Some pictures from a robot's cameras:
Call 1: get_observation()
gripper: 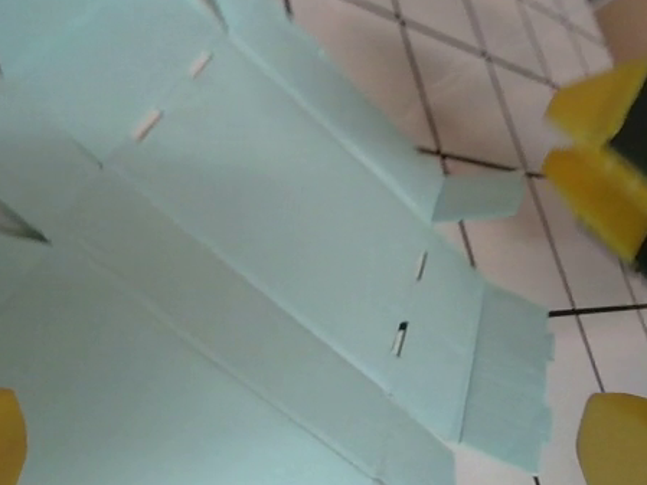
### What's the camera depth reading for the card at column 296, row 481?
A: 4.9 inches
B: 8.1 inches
B

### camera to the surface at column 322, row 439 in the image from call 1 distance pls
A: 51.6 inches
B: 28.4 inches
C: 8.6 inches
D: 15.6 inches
C

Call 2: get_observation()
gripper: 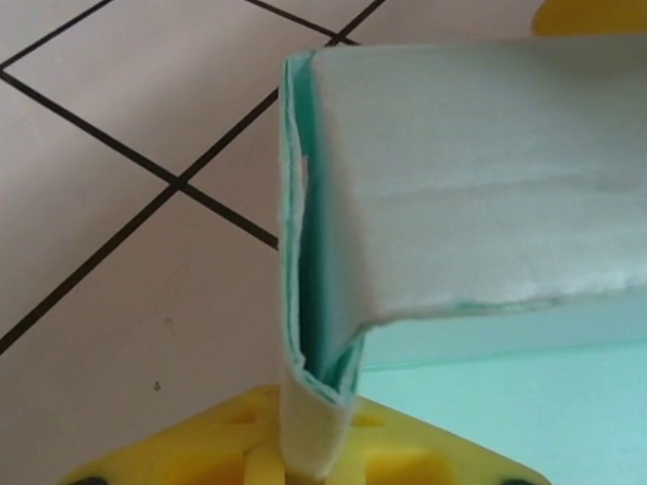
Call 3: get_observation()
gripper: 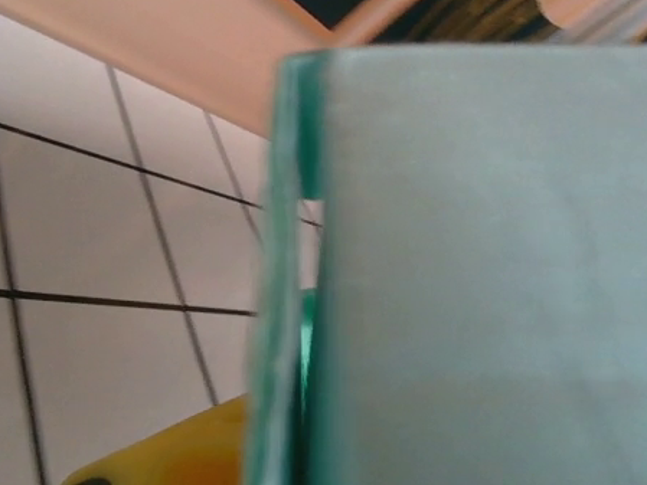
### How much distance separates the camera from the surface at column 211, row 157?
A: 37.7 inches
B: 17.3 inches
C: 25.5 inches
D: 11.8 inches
B

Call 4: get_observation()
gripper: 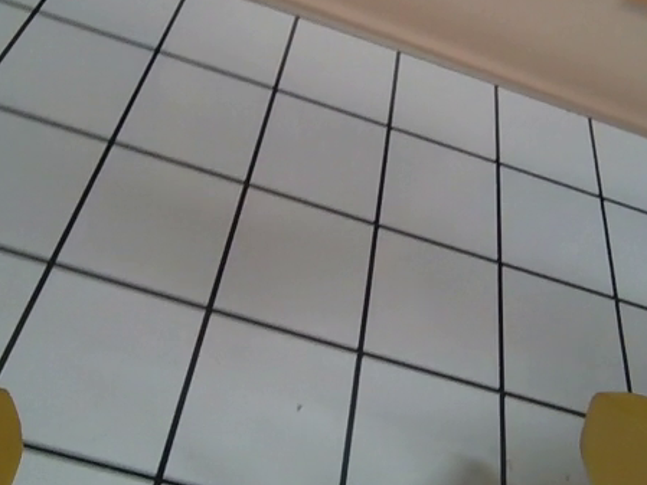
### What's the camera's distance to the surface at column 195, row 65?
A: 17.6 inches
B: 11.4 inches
A

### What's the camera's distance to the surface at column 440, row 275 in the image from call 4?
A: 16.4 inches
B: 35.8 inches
A

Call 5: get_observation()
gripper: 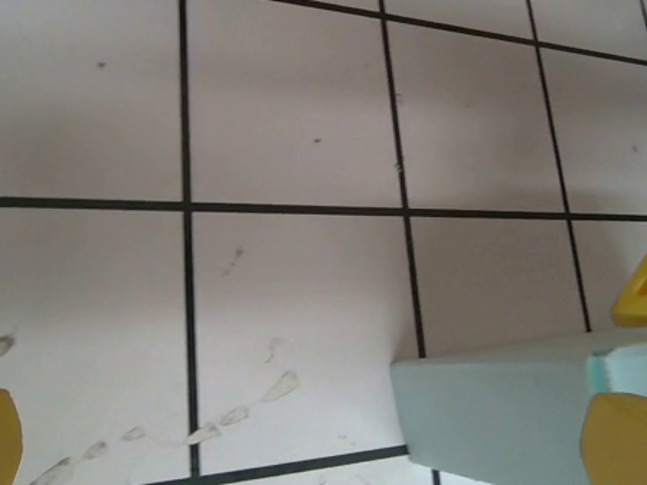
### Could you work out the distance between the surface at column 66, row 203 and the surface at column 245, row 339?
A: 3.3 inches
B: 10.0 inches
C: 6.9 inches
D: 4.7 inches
A

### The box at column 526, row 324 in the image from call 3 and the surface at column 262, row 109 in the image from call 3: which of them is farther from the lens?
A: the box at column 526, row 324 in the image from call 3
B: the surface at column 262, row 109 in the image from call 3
B

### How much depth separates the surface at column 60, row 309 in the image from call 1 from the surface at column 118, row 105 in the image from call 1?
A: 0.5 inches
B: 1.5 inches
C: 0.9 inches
B

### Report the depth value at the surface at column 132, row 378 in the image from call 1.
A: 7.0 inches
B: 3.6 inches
A

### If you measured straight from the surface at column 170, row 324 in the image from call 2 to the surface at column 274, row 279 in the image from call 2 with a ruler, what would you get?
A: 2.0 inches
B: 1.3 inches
B

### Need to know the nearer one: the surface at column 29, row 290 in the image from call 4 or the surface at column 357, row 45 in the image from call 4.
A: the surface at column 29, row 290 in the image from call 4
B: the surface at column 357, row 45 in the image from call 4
A

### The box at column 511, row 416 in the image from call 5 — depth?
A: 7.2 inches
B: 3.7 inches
A

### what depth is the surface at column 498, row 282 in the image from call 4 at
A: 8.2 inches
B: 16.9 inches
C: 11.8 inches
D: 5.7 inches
B

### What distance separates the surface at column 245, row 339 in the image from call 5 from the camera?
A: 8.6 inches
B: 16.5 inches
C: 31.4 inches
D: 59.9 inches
A

